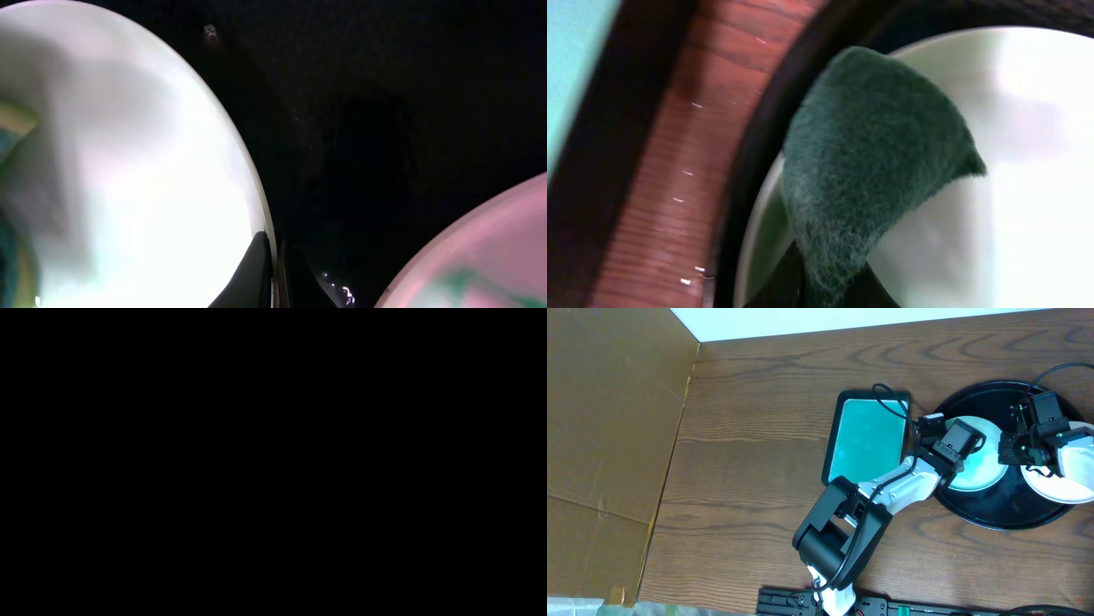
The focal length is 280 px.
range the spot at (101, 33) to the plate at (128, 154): 5.2 cm.
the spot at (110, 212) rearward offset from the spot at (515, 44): 4.7 cm.
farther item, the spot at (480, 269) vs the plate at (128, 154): The plate at (128, 154).
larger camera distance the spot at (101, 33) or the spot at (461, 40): The spot at (101, 33).
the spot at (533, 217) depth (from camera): 8.1 cm.
